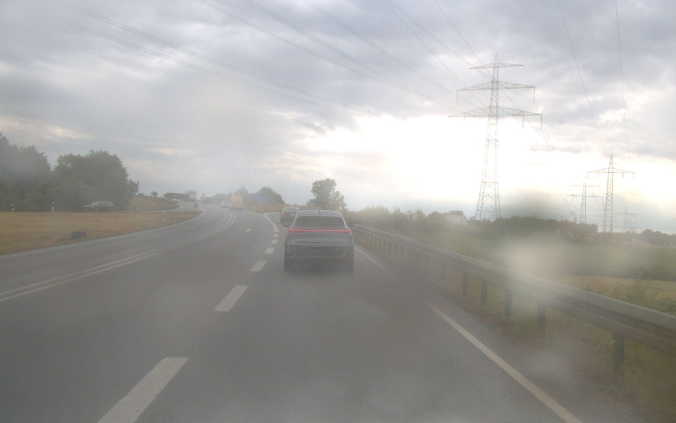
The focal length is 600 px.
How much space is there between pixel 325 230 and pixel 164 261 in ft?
20.6

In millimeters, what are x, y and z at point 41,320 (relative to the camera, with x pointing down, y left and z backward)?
(1465, 4194, -8460)

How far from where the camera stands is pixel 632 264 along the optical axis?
50701mm

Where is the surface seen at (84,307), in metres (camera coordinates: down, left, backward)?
(1.46, 4.03, -9.49)

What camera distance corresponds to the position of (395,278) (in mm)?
13688

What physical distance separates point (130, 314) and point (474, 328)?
16.2 ft

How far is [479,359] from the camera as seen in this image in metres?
6.19

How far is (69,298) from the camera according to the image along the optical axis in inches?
412

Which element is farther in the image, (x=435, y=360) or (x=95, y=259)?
(x=95, y=259)

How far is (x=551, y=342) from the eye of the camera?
23.5ft

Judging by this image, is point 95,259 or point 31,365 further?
point 95,259

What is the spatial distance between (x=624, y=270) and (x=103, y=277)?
1827 inches

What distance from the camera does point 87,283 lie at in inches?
487

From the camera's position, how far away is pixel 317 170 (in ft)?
45.6

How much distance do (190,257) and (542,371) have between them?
1515 centimetres

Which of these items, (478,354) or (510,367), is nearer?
(510,367)

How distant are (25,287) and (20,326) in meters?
4.35

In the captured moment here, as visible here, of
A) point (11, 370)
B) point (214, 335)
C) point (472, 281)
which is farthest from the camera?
point (472, 281)

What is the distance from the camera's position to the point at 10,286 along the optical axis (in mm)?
11999

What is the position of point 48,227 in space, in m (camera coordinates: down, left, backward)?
(0.99, 18.46, -38.09)

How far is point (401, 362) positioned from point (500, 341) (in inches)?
63.6

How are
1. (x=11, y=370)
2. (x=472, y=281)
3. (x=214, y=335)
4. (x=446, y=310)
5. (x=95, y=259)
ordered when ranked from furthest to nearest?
1. (x=95, y=259)
2. (x=472, y=281)
3. (x=446, y=310)
4. (x=214, y=335)
5. (x=11, y=370)

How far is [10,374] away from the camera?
576 centimetres
